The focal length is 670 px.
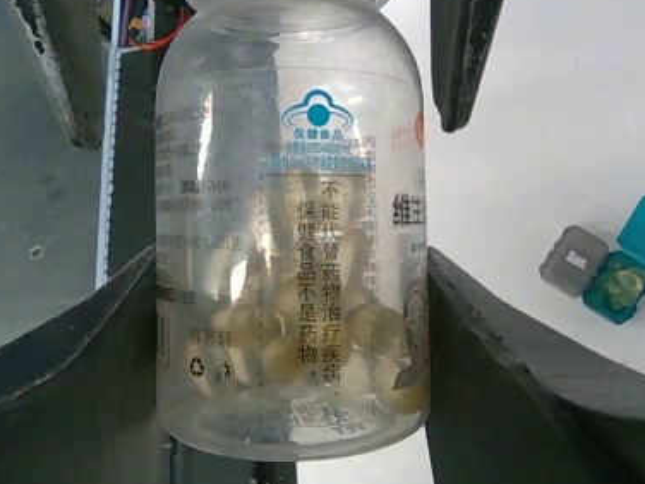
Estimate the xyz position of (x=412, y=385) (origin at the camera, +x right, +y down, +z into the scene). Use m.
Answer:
(0.015, 0.024, 0.119)

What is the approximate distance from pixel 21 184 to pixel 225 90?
0.534m

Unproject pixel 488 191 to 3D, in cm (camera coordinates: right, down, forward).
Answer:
(11.4, -3.6, 46.8)

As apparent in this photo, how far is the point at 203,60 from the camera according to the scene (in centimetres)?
11.3

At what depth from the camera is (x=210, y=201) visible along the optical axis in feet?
0.360

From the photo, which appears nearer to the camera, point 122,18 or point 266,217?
point 266,217

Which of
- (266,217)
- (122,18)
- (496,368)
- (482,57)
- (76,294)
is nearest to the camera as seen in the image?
(496,368)

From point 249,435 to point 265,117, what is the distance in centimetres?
5.1

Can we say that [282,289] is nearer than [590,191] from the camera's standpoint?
Yes

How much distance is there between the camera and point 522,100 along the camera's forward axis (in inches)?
18.82

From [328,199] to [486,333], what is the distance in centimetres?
3.2

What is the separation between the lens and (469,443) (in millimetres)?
103

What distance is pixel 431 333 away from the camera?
0.127m

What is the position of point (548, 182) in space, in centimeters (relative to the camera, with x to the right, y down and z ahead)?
(15.3, -4.1, 45.7)

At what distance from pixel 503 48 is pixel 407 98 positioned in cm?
41.0

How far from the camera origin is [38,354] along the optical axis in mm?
87

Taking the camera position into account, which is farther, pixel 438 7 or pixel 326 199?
pixel 438 7

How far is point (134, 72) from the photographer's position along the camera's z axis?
1.896ft

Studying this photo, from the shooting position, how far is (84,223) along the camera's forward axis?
55.0cm

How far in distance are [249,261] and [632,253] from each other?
1.187ft

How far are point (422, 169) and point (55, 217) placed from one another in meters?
0.499

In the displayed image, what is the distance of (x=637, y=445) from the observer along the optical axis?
5.2 centimetres

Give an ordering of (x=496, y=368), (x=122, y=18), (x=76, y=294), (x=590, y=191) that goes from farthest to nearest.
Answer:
(x=122, y=18)
(x=76, y=294)
(x=590, y=191)
(x=496, y=368)
